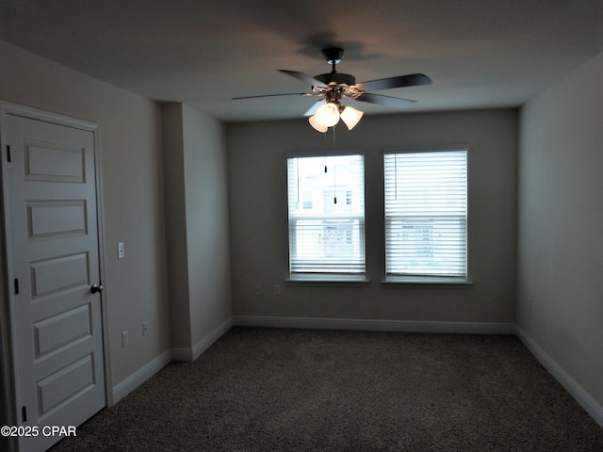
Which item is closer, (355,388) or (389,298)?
(355,388)

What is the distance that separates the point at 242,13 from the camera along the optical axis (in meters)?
2.15

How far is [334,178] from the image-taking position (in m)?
5.05

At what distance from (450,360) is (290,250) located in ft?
7.10

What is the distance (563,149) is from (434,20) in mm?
1925

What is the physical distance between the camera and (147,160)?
3.87 meters

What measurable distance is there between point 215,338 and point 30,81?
3.12 meters

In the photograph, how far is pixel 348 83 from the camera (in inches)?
99.4

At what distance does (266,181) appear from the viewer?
204 inches

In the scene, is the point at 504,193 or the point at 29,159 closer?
the point at 29,159

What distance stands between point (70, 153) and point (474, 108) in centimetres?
393

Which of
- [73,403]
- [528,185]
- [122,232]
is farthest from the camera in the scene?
[528,185]

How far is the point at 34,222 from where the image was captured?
2639 mm

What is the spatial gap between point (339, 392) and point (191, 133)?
110 inches

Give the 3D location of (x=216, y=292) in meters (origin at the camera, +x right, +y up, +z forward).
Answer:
(-0.97, -0.76, 4.86)

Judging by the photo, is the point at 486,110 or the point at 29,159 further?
the point at 486,110

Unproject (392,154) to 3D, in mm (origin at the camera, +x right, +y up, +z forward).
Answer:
(1044, 817, 4887)

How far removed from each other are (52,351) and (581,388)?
376cm

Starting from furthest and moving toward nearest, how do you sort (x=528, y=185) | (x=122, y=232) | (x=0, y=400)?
(x=528, y=185)
(x=122, y=232)
(x=0, y=400)

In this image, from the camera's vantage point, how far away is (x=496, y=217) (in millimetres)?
4742

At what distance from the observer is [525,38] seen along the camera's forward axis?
255cm

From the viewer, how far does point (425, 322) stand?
4938 mm

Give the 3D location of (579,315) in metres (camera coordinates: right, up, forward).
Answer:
(2.09, -0.68, 3.20)
